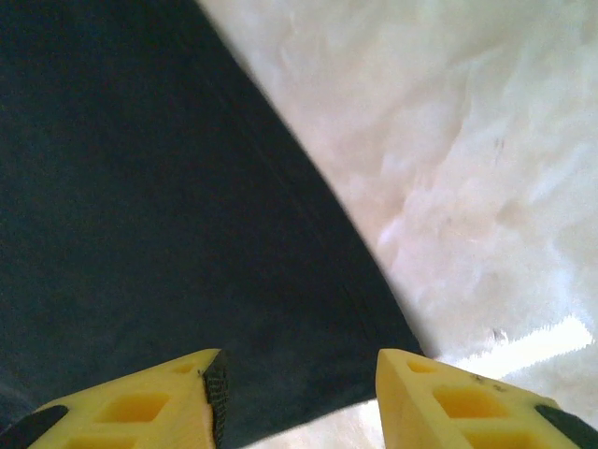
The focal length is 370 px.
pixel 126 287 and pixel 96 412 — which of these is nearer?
pixel 96 412

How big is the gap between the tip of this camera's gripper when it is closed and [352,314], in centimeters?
11.1

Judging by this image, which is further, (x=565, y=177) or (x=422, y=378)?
(x=565, y=177)

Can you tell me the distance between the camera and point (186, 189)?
0.23 metres

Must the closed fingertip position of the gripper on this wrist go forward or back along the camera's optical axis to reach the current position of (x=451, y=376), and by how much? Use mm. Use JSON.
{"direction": "back", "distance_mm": 20}

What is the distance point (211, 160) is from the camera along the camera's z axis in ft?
0.70

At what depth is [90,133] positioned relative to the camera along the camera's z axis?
23.8 cm

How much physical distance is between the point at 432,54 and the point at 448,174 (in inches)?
2.06

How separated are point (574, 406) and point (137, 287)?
257 mm

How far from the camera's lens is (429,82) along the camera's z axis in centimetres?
16.1

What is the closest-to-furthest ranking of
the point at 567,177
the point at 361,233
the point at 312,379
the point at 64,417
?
the point at 64,417
the point at 567,177
the point at 361,233
the point at 312,379

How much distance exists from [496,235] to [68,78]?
264mm

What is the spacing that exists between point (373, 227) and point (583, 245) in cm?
8.8

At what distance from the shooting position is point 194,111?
211mm

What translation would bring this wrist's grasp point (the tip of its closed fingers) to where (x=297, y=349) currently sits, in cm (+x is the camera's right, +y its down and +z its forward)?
(-0.2, 3.7, 12.6)

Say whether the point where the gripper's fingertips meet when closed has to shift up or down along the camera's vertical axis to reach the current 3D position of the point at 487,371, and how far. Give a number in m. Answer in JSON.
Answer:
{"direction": "down", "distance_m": 0.035}

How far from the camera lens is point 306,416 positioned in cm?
22.9

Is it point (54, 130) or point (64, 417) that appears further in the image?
point (54, 130)

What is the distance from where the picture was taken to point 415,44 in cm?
16.0

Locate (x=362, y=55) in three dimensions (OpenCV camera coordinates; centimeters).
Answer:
(2.9, -8.0, 17.0)

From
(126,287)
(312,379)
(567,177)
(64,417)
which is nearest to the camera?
(64,417)

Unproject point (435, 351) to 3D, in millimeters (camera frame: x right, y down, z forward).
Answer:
(70, 63, 188)

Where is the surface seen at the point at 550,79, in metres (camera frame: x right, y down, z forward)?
(0.099, -0.059, 0.143)

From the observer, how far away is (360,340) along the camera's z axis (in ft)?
0.66

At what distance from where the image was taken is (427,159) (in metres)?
0.17

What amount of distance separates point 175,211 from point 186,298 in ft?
0.19

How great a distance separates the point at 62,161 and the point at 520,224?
0.28 metres
